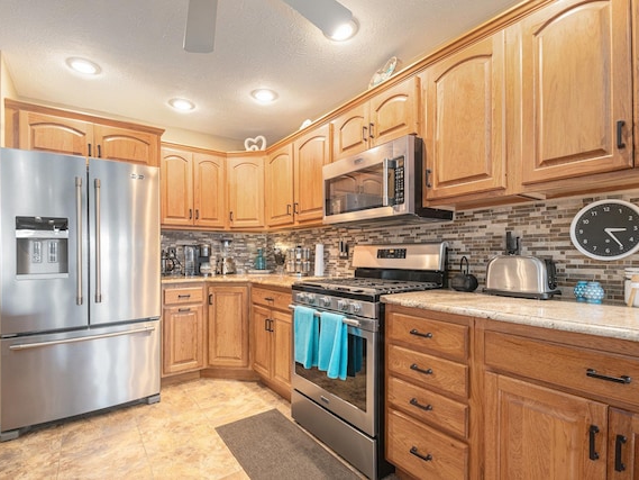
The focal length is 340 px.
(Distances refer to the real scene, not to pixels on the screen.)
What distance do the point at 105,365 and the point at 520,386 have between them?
254 centimetres

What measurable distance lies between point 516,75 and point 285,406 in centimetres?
250

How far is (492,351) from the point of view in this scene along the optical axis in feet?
4.23

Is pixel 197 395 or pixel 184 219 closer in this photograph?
pixel 197 395

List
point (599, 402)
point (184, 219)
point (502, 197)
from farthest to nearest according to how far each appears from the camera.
1. point (184, 219)
2. point (502, 197)
3. point (599, 402)

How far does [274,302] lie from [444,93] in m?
1.84

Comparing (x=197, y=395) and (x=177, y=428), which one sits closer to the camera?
(x=177, y=428)

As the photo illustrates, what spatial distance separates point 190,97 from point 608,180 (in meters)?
2.89

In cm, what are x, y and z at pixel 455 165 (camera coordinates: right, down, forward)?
(72, -39, 179)

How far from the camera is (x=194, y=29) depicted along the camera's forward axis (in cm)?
158

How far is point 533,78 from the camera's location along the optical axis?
58.5 inches

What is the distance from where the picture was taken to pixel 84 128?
8.21 ft

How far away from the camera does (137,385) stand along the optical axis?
248 cm

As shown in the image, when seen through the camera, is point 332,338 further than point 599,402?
Yes

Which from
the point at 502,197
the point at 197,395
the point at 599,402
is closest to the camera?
the point at 599,402

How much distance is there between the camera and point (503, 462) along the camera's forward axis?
1255 millimetres

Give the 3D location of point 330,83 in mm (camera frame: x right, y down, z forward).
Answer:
(88, -1247, 2685)

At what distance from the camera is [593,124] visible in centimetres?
132

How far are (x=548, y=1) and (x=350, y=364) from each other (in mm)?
1932

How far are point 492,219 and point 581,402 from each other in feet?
3.61

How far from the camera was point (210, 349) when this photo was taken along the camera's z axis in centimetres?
301

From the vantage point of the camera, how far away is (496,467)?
127cm

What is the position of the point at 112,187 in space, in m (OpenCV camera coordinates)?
(-1.48, -0.38, 2.38)
